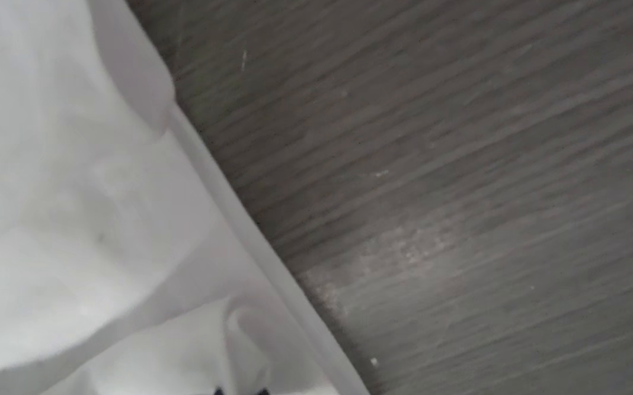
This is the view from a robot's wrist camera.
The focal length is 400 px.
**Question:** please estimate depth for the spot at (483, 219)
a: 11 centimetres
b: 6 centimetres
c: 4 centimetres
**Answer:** a: 11 centimetres

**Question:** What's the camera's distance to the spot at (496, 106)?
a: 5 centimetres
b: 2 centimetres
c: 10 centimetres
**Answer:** c: 10 centimetres

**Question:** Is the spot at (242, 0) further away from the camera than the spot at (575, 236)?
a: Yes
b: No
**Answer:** b: No

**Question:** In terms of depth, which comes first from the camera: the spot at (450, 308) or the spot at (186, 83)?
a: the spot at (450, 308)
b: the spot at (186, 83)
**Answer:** b: the spot at (186, 83)

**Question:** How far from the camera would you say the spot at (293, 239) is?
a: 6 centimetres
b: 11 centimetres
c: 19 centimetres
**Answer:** b: 11 centimetres

